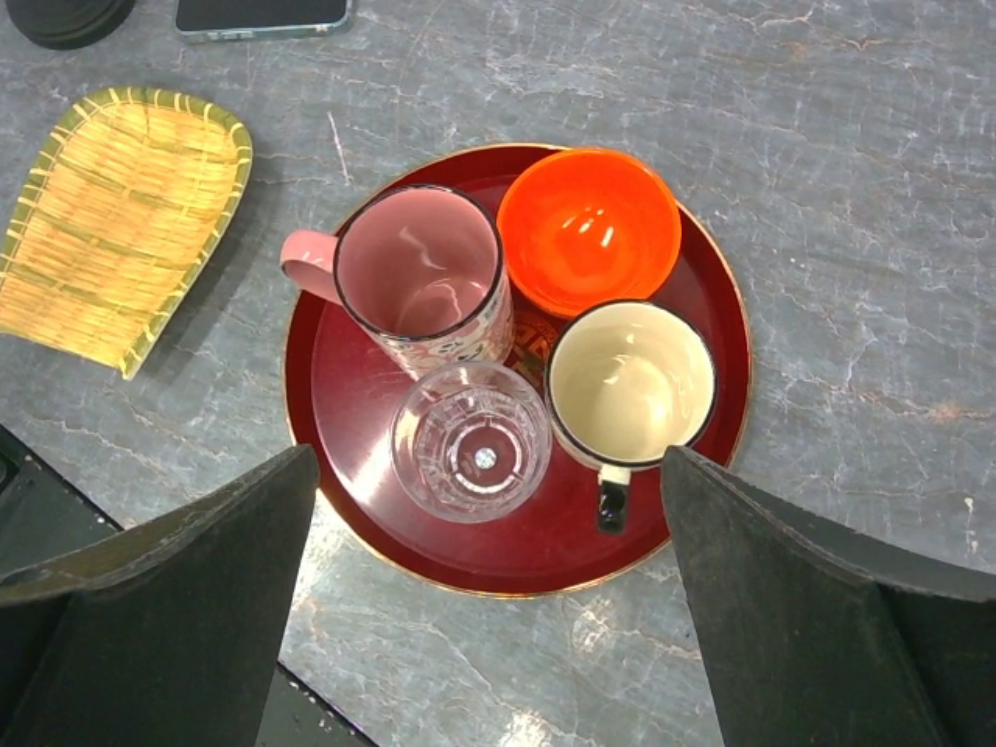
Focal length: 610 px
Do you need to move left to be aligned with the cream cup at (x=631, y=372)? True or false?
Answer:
False.
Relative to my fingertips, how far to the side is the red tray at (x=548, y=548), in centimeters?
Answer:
Right 3.6 cm.
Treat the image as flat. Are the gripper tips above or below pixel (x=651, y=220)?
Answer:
Below.
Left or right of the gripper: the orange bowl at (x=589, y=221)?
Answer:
Right.
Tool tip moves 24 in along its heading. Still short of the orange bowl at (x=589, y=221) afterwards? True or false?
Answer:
False.
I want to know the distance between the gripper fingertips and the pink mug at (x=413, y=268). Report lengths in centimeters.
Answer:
25.2 cm.
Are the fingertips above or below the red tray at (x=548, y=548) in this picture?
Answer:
Above.
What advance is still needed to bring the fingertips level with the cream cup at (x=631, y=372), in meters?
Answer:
0.173 m.
